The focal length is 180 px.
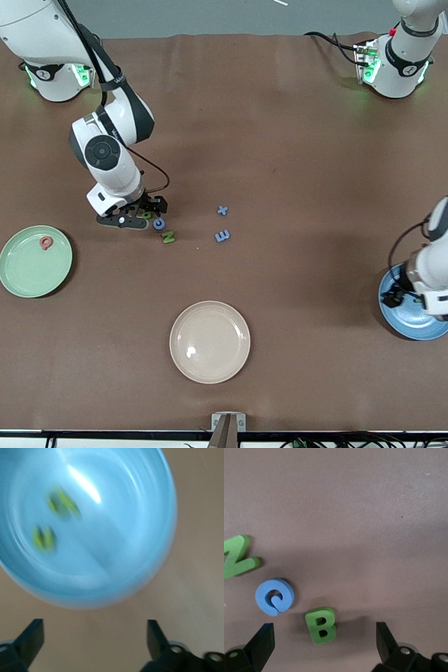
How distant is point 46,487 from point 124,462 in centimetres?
8.8

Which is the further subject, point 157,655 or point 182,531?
point 182,531

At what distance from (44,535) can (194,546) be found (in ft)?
0.57

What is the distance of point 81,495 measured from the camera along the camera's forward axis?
19.7 cm

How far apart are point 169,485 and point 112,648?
0.21 m

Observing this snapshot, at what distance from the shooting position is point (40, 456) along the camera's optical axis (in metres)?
0.19

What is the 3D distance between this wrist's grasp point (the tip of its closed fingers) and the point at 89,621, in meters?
0.07

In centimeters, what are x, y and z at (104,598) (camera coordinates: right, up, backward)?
(-0.9, -4.8, -22.6)

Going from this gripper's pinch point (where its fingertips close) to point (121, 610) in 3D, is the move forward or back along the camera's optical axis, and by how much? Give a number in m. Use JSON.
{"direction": "forward", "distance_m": 0.066}

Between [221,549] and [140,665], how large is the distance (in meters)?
0.18

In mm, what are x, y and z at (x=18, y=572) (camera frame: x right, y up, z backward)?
(-107, -14, -201)

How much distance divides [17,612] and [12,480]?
16.2cm

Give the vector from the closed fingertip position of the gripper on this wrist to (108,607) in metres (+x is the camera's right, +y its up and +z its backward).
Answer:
(0.011, 0.003, -0.066)

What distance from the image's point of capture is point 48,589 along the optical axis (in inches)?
8.12

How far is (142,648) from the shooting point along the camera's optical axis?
0.24 metres

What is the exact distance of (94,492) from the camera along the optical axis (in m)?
0.20

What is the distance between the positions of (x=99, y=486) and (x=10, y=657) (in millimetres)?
171

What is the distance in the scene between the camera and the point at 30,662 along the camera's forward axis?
125 mm

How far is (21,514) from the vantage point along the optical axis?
0.663ft

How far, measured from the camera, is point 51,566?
0.697ft

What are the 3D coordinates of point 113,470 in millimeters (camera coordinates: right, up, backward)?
(2, 95, -191)

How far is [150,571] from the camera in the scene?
8.54 inches

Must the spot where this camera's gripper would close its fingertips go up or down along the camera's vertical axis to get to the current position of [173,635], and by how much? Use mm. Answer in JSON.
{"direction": "down", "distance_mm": 34}

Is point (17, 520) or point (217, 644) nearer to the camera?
point (17, 520)

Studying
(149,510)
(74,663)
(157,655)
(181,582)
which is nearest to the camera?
(157,655)

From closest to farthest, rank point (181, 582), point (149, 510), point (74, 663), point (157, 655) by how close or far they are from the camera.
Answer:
point (157, 655), point (149, 510), point (181, 582), point (74, 663)

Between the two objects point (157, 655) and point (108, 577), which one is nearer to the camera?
point (157, 655)
